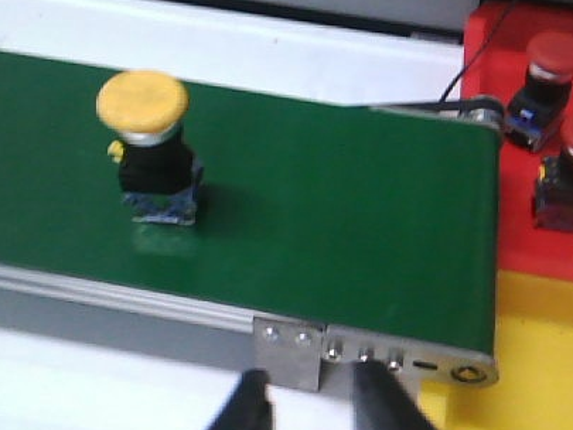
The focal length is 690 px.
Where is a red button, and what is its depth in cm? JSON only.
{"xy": [560, 54], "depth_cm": 43.1}
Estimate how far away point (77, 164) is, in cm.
37.2
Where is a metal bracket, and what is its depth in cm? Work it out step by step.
Location: (290, 345)
Edge pixels: (255, 349), (497, 379)
Span in pixels = √((497 - 255)² + (379 - 349)²) = 244 px
Actual span ≈ 11.5 cm
Depth = focal length × actual span / span in pixels = 690 × 11.5 / 244 = 32.5 cm
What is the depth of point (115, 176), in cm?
36.8
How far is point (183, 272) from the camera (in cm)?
33.3
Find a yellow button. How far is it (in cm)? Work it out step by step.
Location: (143, 101)
Edge pixels: (96, 101), (187, 101)
Span in pixels = 187 - 96 = 91 px
Actual span ≈ 3.8 cm
Depth = focal length × actual span / span in pixels = 690 × 3.8 / 91 = 28.8 cm
